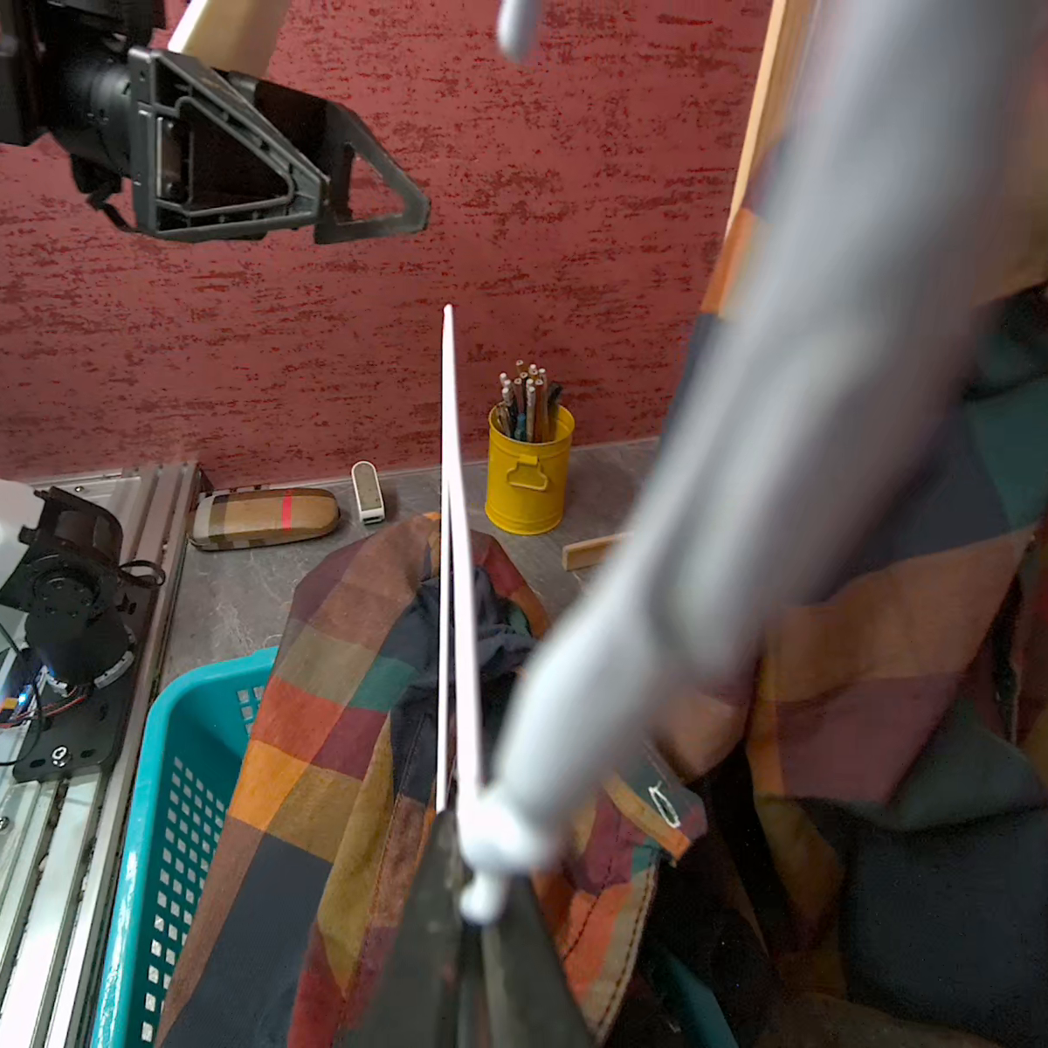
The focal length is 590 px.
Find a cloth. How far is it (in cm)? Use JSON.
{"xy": [330, 810], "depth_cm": 30.2}
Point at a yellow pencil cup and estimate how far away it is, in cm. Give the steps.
Location: (528, 467)
Edge pixels: (488, 469), (567, 471)
Apparent size = sqrt((567 - 488)^2 + (471 - 469)^2) = 79 px
Actual size: about 8.4 cm
Depth = focal length * actual size / apparent size = 590 * 8.4 / 79 = 62.7 cm
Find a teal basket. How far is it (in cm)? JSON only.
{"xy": [203, 714], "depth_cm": 39.3}
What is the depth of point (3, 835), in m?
0.410
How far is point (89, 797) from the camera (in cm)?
43.2
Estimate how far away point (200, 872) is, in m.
0.349
